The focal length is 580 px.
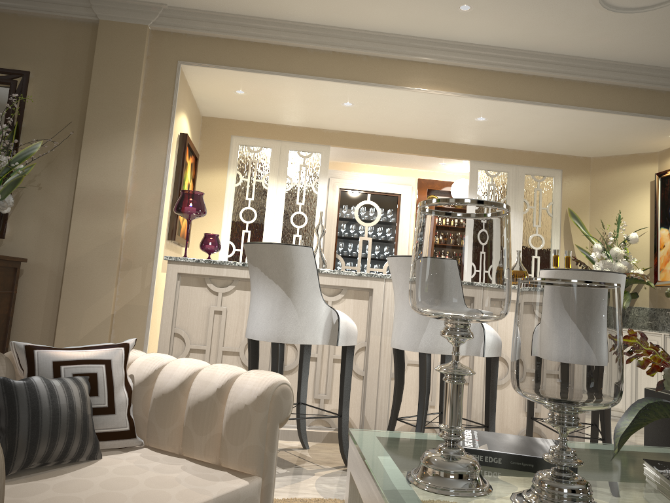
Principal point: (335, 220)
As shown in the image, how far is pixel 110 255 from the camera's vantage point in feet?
10.8

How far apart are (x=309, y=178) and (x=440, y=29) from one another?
1634 mm

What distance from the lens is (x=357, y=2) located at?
326 centimetres

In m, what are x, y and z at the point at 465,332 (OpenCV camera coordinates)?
(0.32, 0.27, 1.42)

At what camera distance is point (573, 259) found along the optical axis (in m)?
4.68

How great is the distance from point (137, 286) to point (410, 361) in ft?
5.30

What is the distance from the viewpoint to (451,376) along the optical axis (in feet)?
4.66

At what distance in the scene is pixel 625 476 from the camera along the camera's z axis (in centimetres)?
625

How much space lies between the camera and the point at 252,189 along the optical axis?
4.59 meters

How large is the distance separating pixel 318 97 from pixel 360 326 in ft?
5.53

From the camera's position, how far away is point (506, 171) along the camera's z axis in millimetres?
4825

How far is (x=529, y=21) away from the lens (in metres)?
3.32

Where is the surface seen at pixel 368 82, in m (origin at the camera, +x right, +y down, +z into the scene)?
(0.21, -0.87, 3.65)

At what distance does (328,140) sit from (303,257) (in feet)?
7.91

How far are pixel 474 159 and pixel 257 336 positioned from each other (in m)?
2.97

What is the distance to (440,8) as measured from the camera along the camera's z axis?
3.25 m

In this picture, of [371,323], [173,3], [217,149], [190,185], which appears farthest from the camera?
[217,149]

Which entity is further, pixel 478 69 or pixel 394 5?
pixel 478 69

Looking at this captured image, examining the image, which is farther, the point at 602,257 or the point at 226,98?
the point at 602,257

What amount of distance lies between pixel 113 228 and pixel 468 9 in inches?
93.0

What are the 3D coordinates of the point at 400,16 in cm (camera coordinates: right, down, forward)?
(38, -119, 339)

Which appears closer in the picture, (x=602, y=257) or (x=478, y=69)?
(x=478, y=69)

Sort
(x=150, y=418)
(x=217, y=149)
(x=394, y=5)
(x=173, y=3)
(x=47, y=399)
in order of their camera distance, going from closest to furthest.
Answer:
(x=47, y=399) < (x=150, y=418) < (x=394, y=5) < (x=173, y=3) < (x=217, y=149)
